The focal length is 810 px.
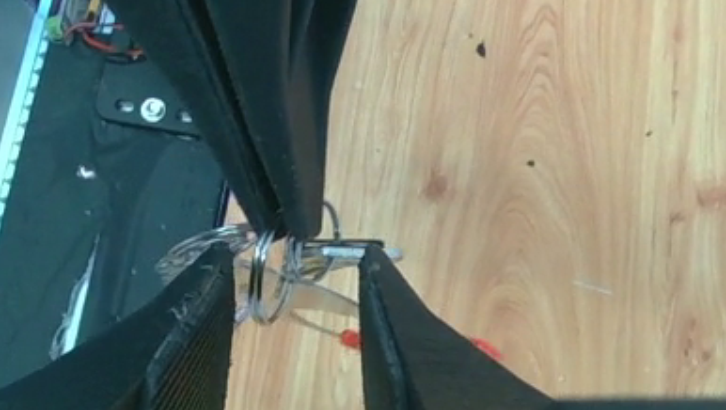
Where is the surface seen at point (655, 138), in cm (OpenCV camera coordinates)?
(17.3, -4.0, 48.5)

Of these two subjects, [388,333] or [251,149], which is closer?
[388,333]

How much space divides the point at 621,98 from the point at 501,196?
97 millimetres

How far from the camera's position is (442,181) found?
18.49 inches

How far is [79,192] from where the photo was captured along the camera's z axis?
447mm

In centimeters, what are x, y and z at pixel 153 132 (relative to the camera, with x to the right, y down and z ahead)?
(-12.0, -4.2, 45.6)

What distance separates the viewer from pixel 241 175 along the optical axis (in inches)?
5.58

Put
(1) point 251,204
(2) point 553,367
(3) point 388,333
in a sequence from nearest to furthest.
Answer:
(3) point 388,333, (1) point 251,204, (2) point 553,367

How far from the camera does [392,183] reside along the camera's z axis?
0.467 meters

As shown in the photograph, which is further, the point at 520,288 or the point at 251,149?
the point at 520,288

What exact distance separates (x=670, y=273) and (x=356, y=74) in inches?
8.40

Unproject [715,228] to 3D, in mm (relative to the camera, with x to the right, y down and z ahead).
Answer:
(204, 13, 478)

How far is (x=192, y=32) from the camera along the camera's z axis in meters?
0.121

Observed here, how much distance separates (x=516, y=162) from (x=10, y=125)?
292 millimetres

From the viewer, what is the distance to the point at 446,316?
45.7cm

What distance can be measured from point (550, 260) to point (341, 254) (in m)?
0.322

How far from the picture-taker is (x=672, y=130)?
486 mm

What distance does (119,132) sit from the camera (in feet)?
1.490

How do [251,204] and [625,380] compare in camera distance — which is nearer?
[251,204]

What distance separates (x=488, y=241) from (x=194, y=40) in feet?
1.181

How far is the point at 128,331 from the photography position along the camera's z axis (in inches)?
3.88

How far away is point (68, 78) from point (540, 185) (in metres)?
0.280

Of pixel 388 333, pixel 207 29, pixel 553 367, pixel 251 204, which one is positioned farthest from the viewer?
pixel 553 367
